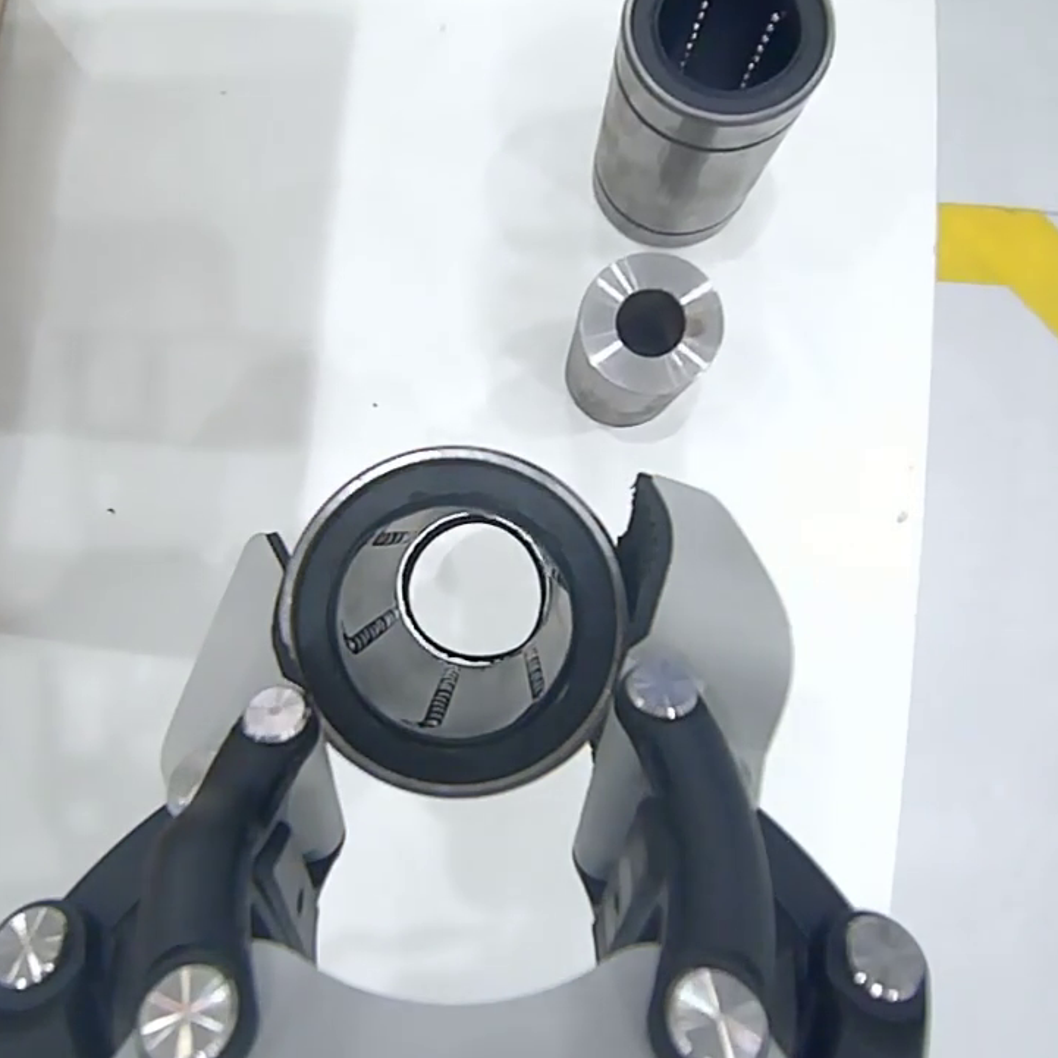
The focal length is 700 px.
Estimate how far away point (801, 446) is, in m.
0.222
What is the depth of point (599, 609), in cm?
9.8
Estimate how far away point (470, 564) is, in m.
0.230
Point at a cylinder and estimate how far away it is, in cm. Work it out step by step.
Position in the image: (725, 25)
Opposite edges: (619, 37), (780, 138)
Size in the image = sqrt((780 - 619)**2 + (138 - 37)**2) = 190 px
Actual size ~ 4.6 cm
Depth = focal length * actual size / size in the image = 700 * 4.6 / 190 = 16.9 cm
